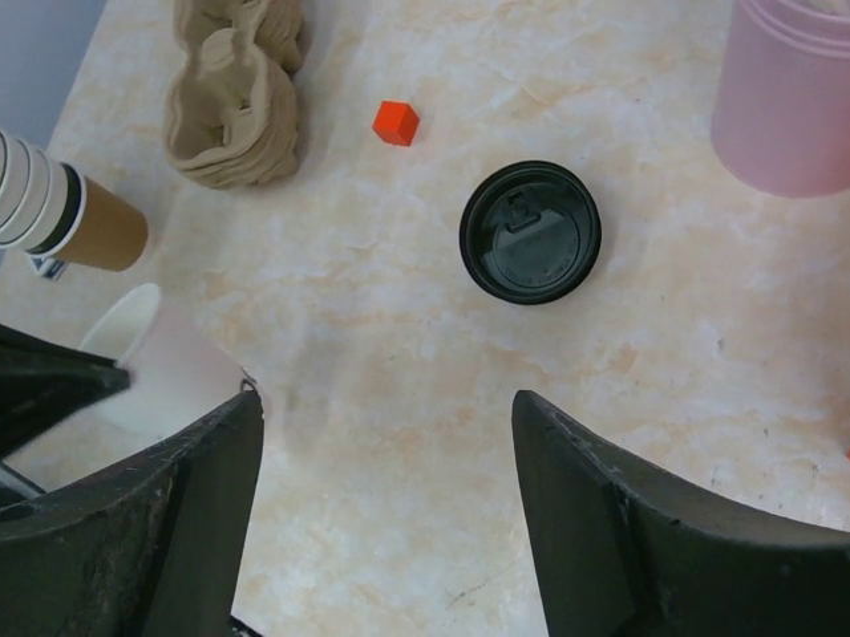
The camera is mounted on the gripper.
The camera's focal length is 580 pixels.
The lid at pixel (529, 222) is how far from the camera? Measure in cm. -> 39 centimeters
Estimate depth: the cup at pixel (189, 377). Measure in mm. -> 344 millimeters
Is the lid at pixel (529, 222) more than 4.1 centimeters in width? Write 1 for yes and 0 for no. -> 1
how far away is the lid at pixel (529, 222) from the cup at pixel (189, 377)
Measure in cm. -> 24 centimeters
